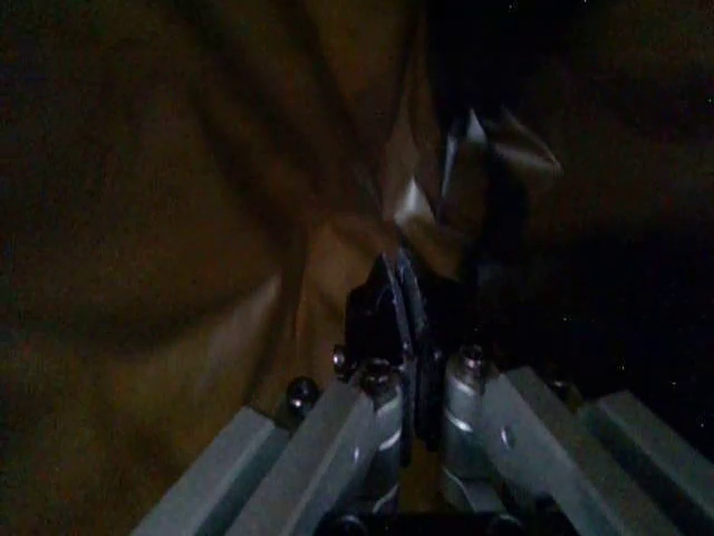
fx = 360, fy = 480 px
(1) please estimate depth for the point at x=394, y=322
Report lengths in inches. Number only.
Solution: 4.2
